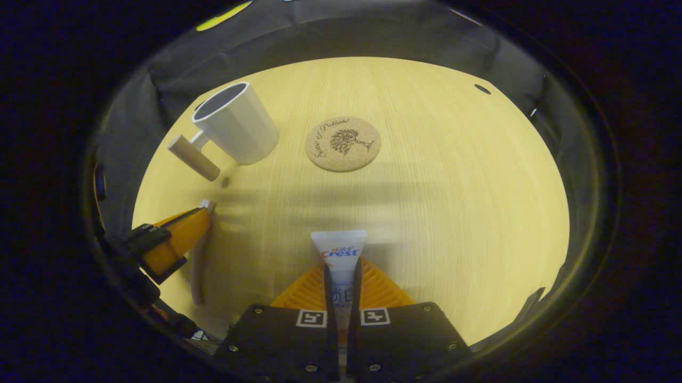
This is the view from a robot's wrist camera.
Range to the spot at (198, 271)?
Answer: It's about 13.9cm away.
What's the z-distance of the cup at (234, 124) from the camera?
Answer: Depth: 11.9cm.
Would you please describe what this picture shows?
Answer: A wide-angle view shows a gripper holding a Crest tube over a pale wooden table, with a white mug, a round cork coaster and a second orange-fingered gripper at the left.
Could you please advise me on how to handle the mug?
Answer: Hold it gently by its handle and keep it upright so that it doesn't tip or get knocked.
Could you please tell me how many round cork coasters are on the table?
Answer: There is one round cork coaster on the table.
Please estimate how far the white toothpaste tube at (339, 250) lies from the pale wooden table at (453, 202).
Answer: I'd say 11.6cm.
